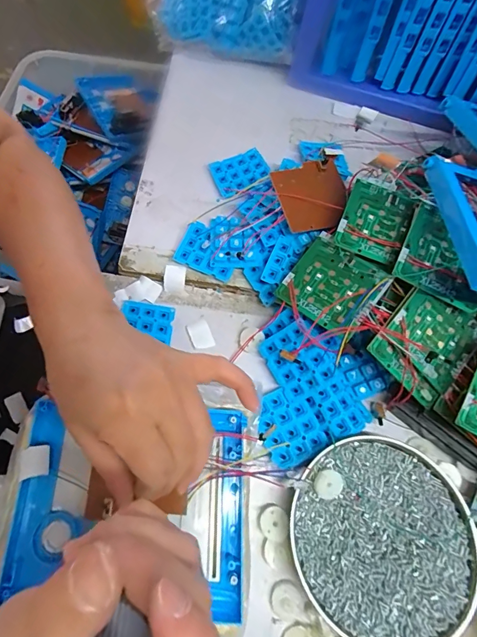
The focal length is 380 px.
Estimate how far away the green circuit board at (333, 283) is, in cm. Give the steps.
Endpoints: (297, 262), (368, 309)
Physical size ≈ 7.3 cm
Size in the image = √((368 - 297)² + (309 - 262)²) = 85 px
Depth = focal length × physical size / size in the image = 380 × 7.3 / 85 = 32.6 cm
